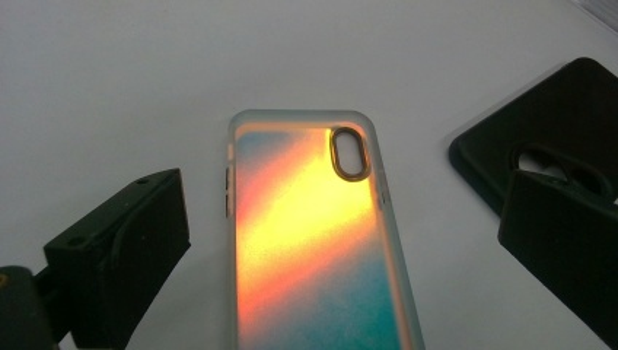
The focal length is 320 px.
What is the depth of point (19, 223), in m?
0.126
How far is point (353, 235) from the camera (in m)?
0.148
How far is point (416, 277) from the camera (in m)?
0.144
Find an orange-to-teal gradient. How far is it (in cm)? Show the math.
Location: (314, 241)
Endpoints: (229, 229), (397, 229)
Apparent size = 397 - 229 = 168 px
Actual size ≈ 7.9 cm
Distance from the camera = focal length · actual size / apparent size = 320 · 7.9 / 168 = 15.0 cm
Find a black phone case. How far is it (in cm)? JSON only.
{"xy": [554, 123], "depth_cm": 19.2}
